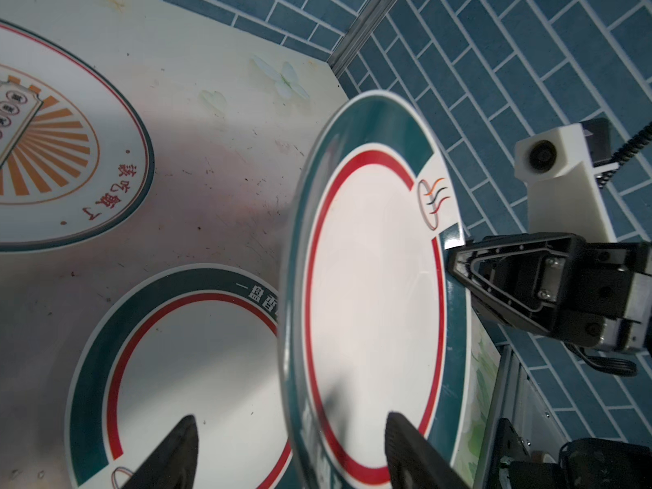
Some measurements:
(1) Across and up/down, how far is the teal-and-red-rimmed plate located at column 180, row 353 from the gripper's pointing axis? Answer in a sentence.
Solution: To center the teal-and-red-rimmed plate located at column 180, row 353 on the tool axis, the gripper moves 8.1 centimeters to the left and 5.9 centimeters down.
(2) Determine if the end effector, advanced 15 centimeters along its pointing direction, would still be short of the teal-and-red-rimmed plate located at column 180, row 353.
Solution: No
